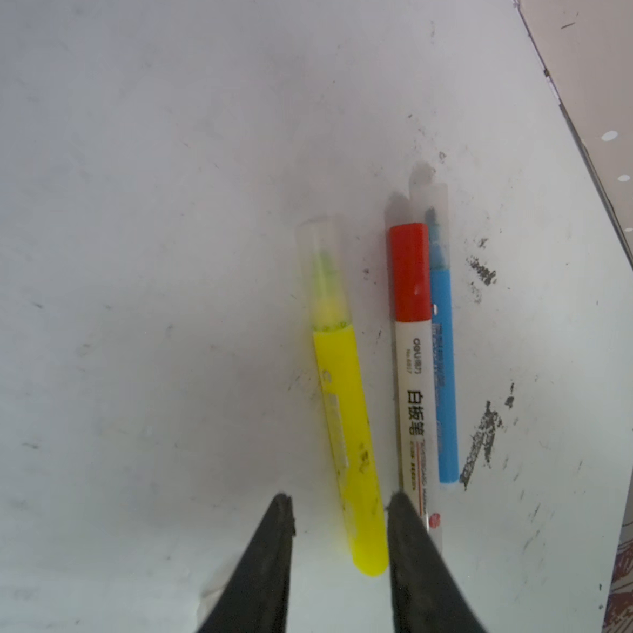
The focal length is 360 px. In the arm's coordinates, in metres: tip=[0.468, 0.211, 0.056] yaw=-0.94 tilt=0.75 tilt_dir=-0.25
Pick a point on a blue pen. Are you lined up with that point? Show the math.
Blue pen: pixel (444, 378)
Going straight down, the gripper lands at: (269, 455)
Offset right in the image: about 0.078 m
Offset up in the image: about 0.017 m
Image right, in the arm's axes = (cos(yaw), sin(yaw)) = (cos(-0.94), sin(-0.94)) = (0.590, -0.808)
Image up, in the arm's axes = (-sin(yaw), cos(yaw)) = (0.808, 0.590)
Move = offset right * image right + offset up * image up = 0.078 * (0.590, -0.808) + 0.017 * (0.808, 0.590) = (0.060, -0.053) m
Goal = tip + move = (0.468, 0.211) + (0.060, -0.053) = (0.528, 0.158) m
Length of the move = sqrt(0.060^2 + (-0.053)^2) = 0.080 m
Lined up (within 0.02 m)? 0.080 >= 0.02, so no
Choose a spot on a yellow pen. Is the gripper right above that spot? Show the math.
Yellow pen: pixel (339, 412)
Going straight down, the gripper lands at: (269, 455)
Offset right in the image: about 0.022 m
Offset up in the image: about 0.012 m
Image right, in the arm's axes = (cos(yaw), sin(yaw)) = (cos(-0.94), sin(-0.94)) = (0.590, -0.808)
Image up, in the arm's axes = (-sin(yaw), cos(yaw)) = (0.808, 0.590)
Move = offset right * image right + offset up * image up = 0.022 * (0.590, -0.808) + 0.012 * (0.808, 0.590) = (0.023, -0.011) m
Goal = tip + move = (0.468, 0.211) + (0.023, -0.011) = (0.491, 0.200) m
Length of the move = sqrt(0.023^2 + (-0.011)^2) = 0.025 m
Lined up (within 0.02 m)? 0.025 >= 0.02, so no
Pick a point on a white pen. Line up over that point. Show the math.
White pen: pixel (413, 399)
Going straight down, the gripper lands at: (269, 455)
Offset right in the image: about 0.057 m
Offset up in the image: about 0.012 m
Image right, in the arm's axes = (cos(yaw), sin(yaw)) = (cos(-0.94), sin(-0.94)) = (0.590, -0.808)
Image up, in the arm's axes = (-sin(yaw), cos(yaw)) = (0.808, 0.590)
Move = offset right * image right + offset up * image up = 0.057 * (0.590, -0.808) + 0.012 * (0.808, 0.590) = (0.043, -0.039) m
Goal = tip + move = (0.468, 0.211) + (0.043, -0.039) = (0.511, 0.172) m
Length of the move = sqrt(0.043^2 + (-0.039)^2) = 0.058 m
Lined up before moving (within 0.02 m)? 0.058 >= 0.02, so no
